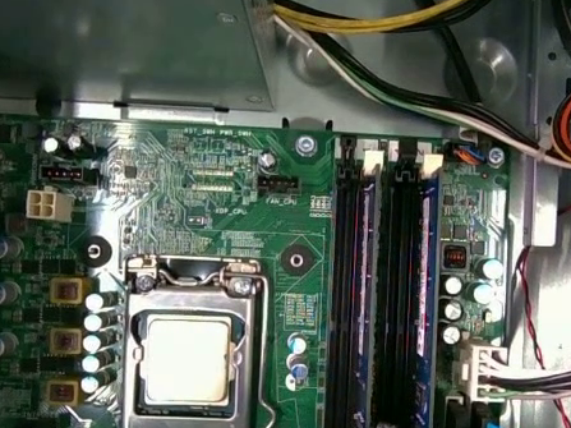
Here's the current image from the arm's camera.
1. How much jaw opening does the processor socket require? (Unit: inches) Leave out the unit.
1.2
2. Find the distance between the processor socket and the camera. (Unit: inches) Leave out the unit.
7.2
3. What distance separates the green motherboard at pixel (x=198, y=189) from the processor socket at pixel (x=187, y=359)? (Unit: inches) Leave out the unit.
2.5
